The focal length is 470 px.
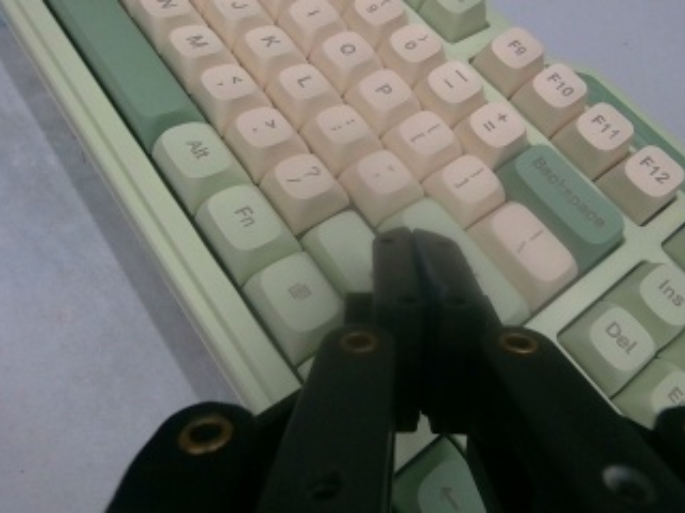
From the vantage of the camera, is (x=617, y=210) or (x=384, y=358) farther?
(x=617, y=210)

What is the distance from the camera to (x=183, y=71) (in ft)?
0.446

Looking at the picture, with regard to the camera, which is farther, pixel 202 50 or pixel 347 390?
pixel 202 50

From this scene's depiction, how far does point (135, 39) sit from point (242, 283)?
8.2cm

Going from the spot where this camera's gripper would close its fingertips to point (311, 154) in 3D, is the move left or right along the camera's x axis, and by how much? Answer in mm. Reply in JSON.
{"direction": "left", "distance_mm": 24}

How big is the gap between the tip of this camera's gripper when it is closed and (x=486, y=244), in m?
0.024

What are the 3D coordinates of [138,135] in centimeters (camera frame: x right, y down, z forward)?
(-5.5, -3.3, 13.0)

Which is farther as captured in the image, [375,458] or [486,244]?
[486,244]

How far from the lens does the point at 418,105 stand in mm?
137

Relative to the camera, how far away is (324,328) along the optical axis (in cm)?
10.3

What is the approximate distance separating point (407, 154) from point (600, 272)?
61 mm

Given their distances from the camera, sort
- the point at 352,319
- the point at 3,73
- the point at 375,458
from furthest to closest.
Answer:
the point at 3,73
the point at 352,319
the point at 375,458

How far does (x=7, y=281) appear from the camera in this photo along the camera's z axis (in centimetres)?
12.8

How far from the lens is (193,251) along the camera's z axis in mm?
116

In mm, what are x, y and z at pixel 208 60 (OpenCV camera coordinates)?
(-38, -56, 136)

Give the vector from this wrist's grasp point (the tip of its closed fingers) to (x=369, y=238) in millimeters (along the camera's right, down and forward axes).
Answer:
(-10, -11, 1)

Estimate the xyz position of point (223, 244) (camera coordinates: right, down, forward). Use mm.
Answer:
(-28, -3, 112)

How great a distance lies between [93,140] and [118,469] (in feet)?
0.278

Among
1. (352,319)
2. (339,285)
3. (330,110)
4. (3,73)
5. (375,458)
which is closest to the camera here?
(375,458)

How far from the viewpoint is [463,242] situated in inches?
4.56

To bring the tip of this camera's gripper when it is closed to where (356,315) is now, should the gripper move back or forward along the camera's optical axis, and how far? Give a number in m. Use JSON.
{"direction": "back", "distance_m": 0.029}

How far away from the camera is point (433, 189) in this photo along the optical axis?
0.412 ft

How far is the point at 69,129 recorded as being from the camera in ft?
0.505

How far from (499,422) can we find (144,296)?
0.334 feet

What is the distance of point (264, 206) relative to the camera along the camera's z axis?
116 millimetres

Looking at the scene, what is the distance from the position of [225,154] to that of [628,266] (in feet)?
0.367

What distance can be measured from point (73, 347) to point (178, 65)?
82mm
